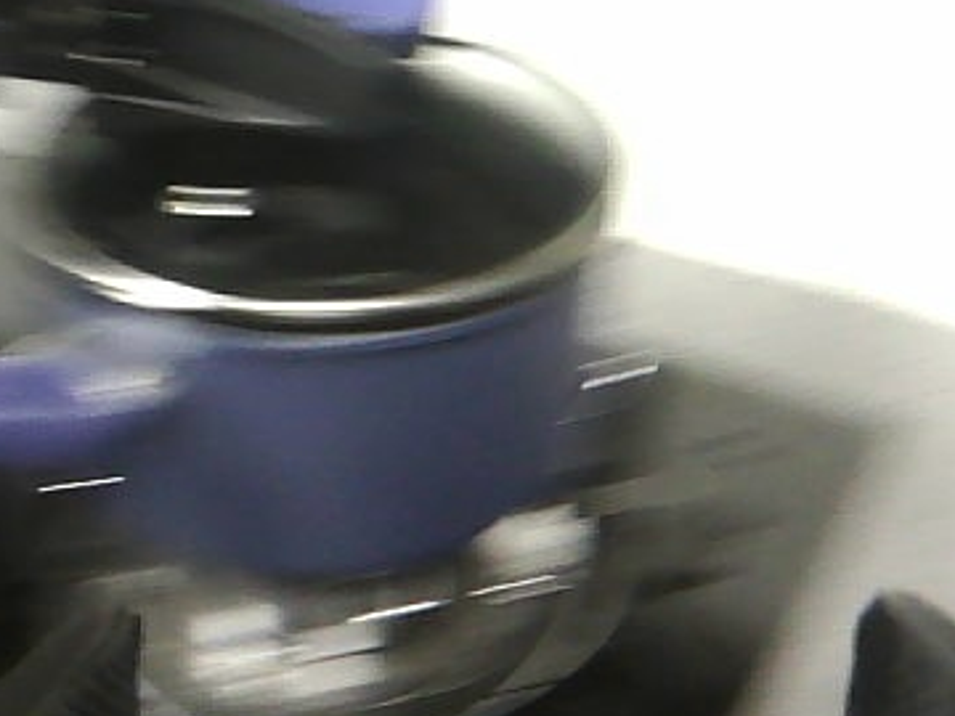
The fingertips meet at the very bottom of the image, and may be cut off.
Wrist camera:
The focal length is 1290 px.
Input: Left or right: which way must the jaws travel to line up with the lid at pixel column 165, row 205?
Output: left
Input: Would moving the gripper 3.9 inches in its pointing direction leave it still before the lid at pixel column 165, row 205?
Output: yep
